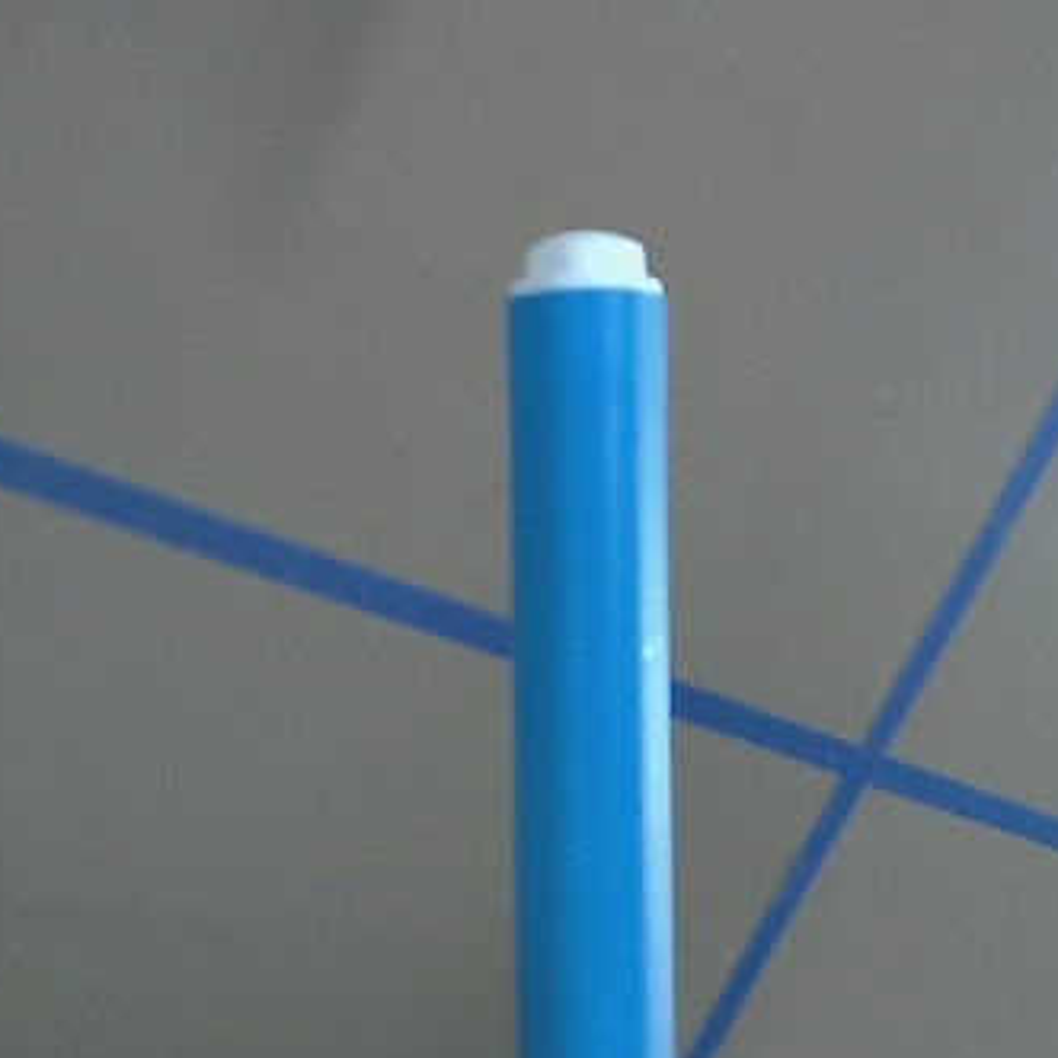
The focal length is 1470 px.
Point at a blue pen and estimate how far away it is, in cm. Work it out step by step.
Pixel: (586, 318)
Opposite edges: (516, 702), (666, 701)
Size in the image = √((666 − 516)² + (702 − 701)²) = 150 px
Actual size ≈ 1.3 cm
Distance from the camera = focal length × actual size / size in the image = 1470 × 1.3 / 150 = 12.7 cm
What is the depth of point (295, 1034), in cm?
35.8
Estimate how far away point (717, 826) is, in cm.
39.2
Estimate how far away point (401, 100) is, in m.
0.308
